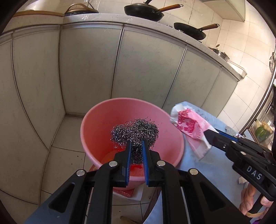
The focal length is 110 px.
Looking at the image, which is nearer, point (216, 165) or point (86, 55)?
point (216, 165)

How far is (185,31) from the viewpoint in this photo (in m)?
0.60

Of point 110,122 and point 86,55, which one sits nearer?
point 110,122

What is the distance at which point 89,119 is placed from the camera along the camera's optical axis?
21.5 centimetres

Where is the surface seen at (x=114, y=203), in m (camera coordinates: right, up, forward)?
(-0.123, -0.466, 0.419)

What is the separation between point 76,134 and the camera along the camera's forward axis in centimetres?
66.8

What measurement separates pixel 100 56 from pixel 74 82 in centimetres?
24.7

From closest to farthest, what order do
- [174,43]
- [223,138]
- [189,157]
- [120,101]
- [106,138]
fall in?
1. [223,138]
2. [189,157]
3. [120,101]
4. [106,138]
5. [174,43]

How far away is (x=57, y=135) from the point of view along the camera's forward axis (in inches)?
23.88

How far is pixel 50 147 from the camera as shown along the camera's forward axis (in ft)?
1.71

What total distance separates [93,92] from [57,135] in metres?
0.41

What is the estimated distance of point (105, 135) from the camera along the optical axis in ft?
1.02

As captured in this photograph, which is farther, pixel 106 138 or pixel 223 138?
pixel 106 138

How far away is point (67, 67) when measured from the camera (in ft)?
1.66

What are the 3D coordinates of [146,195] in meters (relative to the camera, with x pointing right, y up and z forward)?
(0.057, -0.456, 0.493)

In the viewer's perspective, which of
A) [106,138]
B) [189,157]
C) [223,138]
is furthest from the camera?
[106,138]

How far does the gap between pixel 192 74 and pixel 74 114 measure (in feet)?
3.13

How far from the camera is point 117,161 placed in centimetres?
8.3

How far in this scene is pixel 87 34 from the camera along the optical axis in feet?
1.31

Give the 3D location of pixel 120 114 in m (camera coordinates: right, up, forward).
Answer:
(-0.049, 0.007, 0.306)

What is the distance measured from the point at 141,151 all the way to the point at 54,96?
68.4 cm

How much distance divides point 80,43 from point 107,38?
0.519 feet

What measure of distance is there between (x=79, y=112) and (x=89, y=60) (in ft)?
1.40
